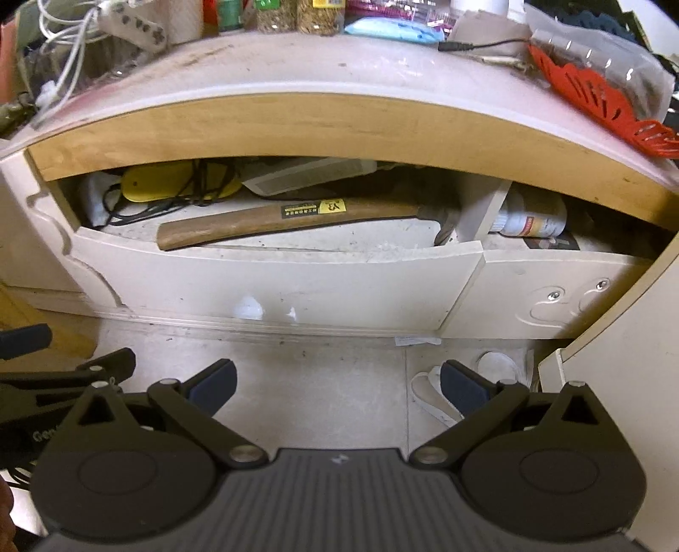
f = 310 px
1. Which is the far one, the spot at [227, 189] or the spot at [368, 73]? Answer in a sentence.
It would be the spot at [227, 189].
2. What depth would a depth sensor at the camera report for the spot at [255, 269]? Tell me briefly.
About 10.4in.
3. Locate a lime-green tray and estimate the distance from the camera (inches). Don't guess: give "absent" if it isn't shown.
absent
4. Is the wooden-handled hammer at [288, 221] nearer than 20in to the camera or not? Don't guess: give "absent" if it isn't shown.
yep
5. What's the z-distance of the countertop at [296, 68] from the camera? Tell me briefly. Don't guess: give "absent" if it isn't shown.
Roughly 5.3in.
